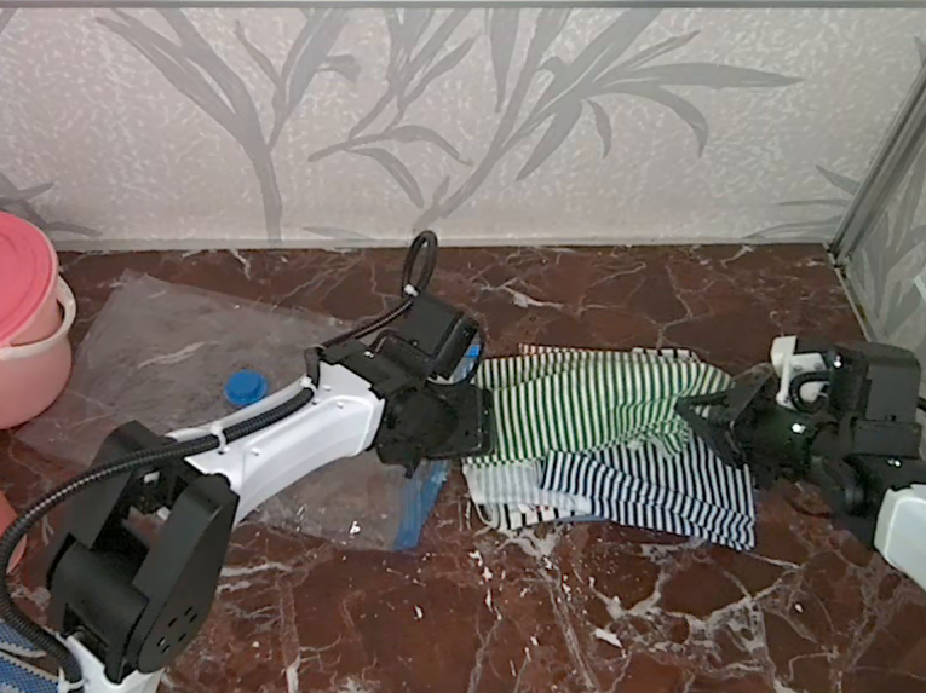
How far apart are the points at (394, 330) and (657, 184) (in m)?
0.60
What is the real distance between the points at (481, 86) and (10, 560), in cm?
80.0
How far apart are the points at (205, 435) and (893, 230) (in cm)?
101.9
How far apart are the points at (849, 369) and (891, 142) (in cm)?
55.8
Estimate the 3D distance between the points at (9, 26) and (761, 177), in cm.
96.1
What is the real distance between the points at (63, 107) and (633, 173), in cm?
73.6
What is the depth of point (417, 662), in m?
0.87
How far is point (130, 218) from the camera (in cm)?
123.7
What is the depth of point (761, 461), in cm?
78.9
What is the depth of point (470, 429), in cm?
84.5
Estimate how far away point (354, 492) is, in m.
0.97
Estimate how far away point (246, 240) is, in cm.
125.8
